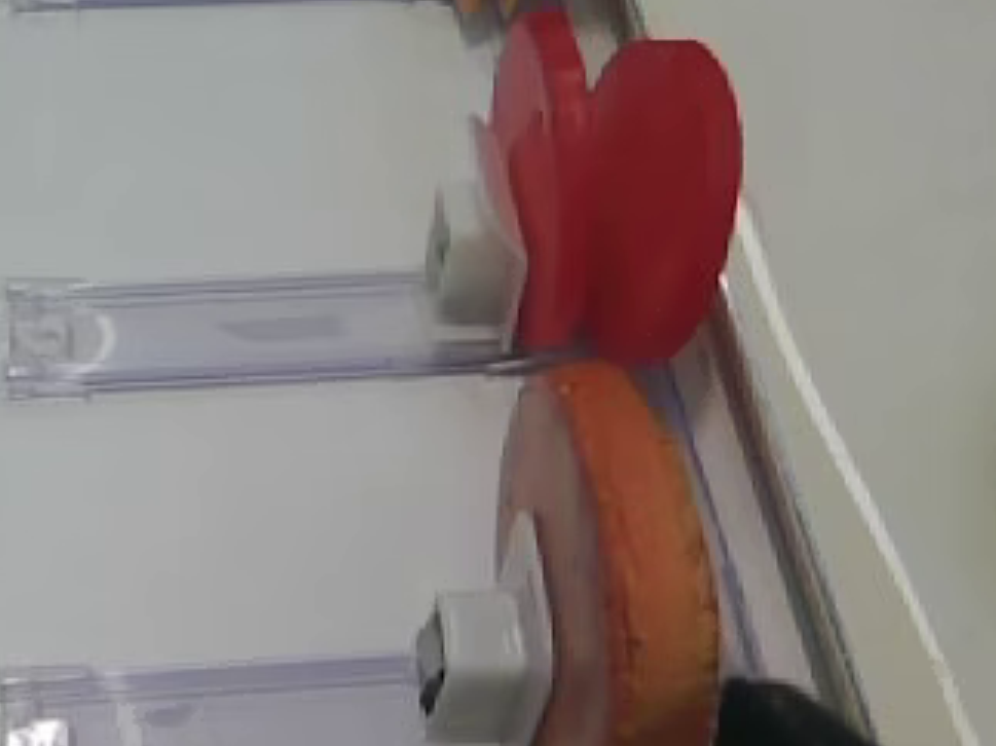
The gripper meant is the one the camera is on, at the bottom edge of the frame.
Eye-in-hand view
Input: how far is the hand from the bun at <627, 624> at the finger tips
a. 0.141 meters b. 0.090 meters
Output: a
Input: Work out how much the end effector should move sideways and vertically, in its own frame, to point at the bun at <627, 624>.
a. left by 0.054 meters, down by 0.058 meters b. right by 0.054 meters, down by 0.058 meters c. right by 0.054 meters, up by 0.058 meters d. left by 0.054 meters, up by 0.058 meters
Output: b
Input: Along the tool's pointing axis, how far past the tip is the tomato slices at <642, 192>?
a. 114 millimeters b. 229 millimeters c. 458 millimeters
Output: b
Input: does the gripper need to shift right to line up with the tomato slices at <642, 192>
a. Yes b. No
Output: a
